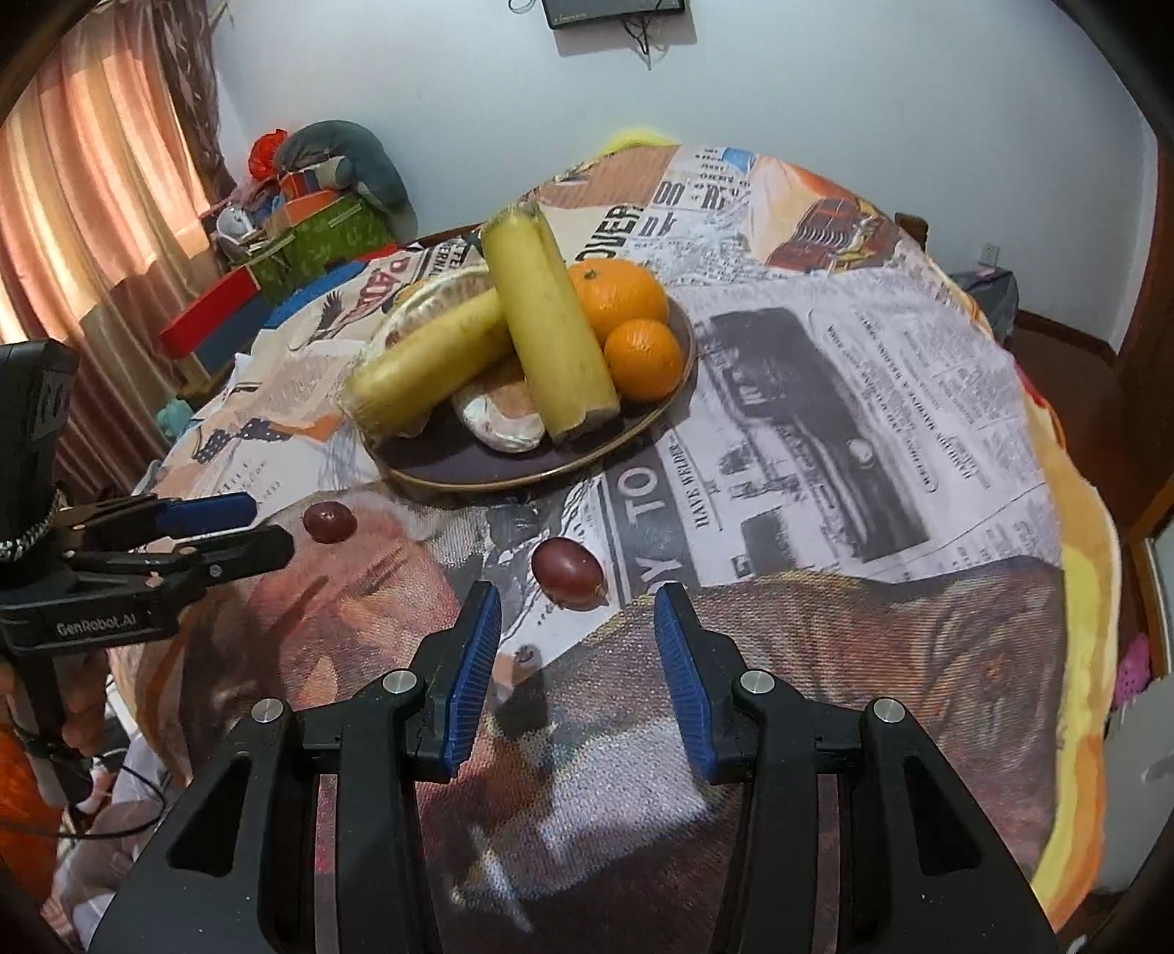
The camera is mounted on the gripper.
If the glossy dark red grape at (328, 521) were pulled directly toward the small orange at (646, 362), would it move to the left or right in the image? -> right
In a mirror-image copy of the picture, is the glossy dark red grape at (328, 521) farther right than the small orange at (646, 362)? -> yes
